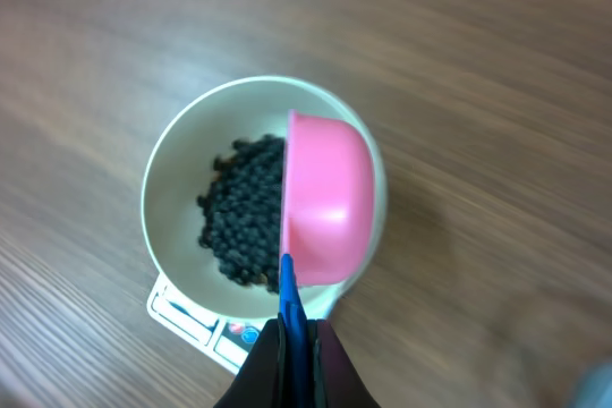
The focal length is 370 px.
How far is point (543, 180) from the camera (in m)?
0.304
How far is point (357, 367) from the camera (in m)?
0.314
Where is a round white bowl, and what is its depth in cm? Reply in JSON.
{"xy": [239, 111], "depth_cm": 28.8}
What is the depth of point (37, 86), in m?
0.429
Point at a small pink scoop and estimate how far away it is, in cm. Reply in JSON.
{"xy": [328, 214], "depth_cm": 12.6}
